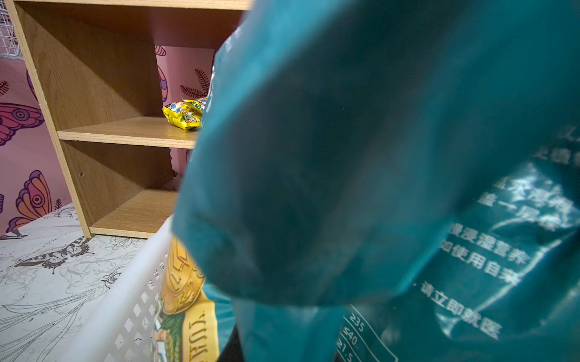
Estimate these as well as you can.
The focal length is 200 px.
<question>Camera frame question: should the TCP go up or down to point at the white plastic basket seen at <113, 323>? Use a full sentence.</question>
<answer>In the gripper's camera frame, the direction toward the white plastic basket seen at <113, 323> is down.</answer>
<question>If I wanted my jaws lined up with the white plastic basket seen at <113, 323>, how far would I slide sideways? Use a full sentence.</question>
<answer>Measured sideways from the fingers, the position of the white plastic basket seen at <113, 323> is 10.8 cm to the left.</answer>
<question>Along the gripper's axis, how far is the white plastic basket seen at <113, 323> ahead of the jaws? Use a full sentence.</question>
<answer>Along the gripper's pointing direction, the white plastic basket seen at <113, 323> lies ahead of the fingertips by 1.5 cm.</answer>
